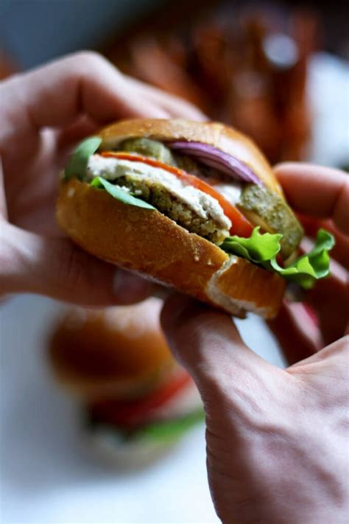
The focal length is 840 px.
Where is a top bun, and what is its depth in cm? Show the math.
Location: (194, 135)
Endpoints: (104, 127), (266, 160)
Span in the image = √((266 − 104)² + (160 − 127)²) = 165 px
Real span ≈ 6.4 cm
Distance from the camera = focal length × real span ÷ span in the image = 840 × 6.4 ÷ 165 = 32.6 cm
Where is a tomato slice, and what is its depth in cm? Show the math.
Location: (196, 183)
Endpoints: (104, 151), (252, 228)
Span in the image = √((252 − 104)² + (228 − 151)²) = 167 px
Real span ≈ 6.3 cm
Distance from the camera = focal length × real span ÷ span in the image = 840 × 6.3 ÷ 167 = 31.7 cm
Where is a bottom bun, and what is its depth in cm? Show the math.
Location: (165, 253)
Endpoints: (59, 202), (280, 304)
Span in the image = √((280 − 59)² + (304 − 202)²) = 243 px
Real span ≈ 9.0 cm
Distance from the camera = focal length × real span ÷ span in the image = 840 × 9.0 ÷ 243 = 31.1 cm
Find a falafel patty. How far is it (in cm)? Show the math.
Location: (165, 195)
Endpoints: (91, 157), (230, 228)
Span in the image = √((230 − 91)² + (228 − 157)²) = 156 px
Real span ≈ 5.7 cm
Distance from the camera = focal length × real span ÷ span in the image = 840 × 5.7 ÷ 156 = 30.7 cm
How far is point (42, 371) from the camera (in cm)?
53.1
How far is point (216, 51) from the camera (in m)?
0.675
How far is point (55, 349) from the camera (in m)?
0.506
